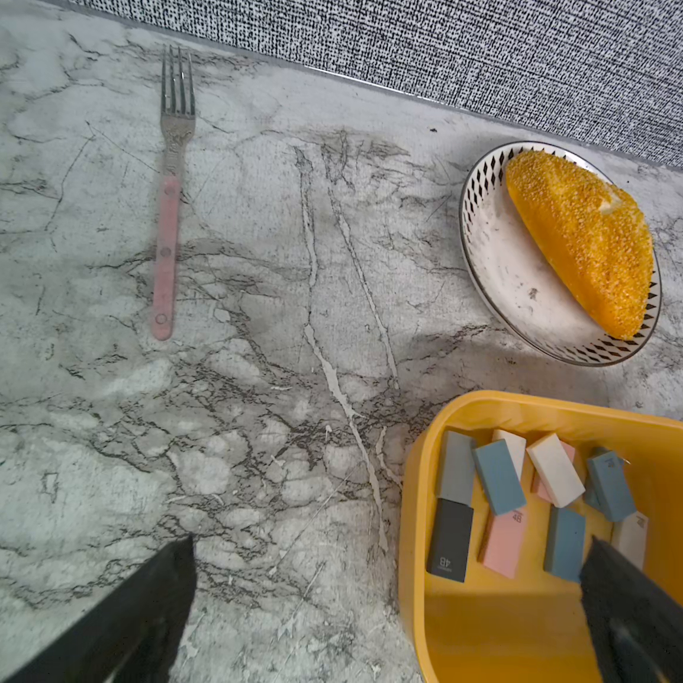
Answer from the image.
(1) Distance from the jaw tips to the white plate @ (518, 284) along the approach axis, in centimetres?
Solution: 26.4 cm
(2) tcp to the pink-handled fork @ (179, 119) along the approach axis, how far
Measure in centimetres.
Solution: 28.1 cm
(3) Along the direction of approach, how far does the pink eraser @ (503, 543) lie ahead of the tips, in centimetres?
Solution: 11.9 cm
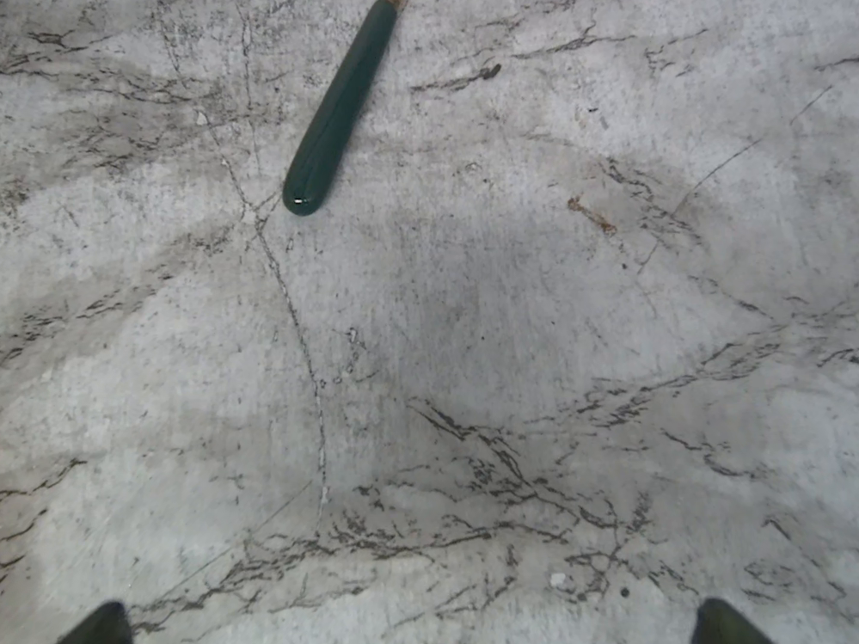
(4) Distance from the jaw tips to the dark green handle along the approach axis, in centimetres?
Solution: 14.2 cm
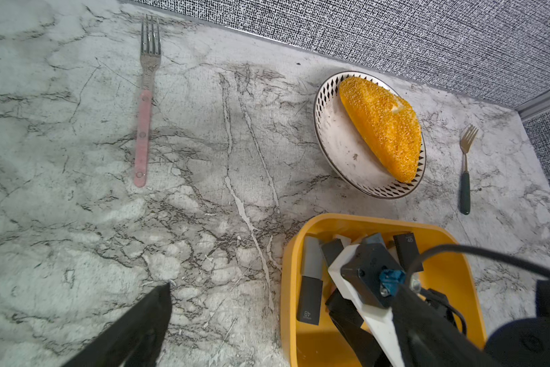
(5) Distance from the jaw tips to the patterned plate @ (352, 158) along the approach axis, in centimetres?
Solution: 25.7 cm
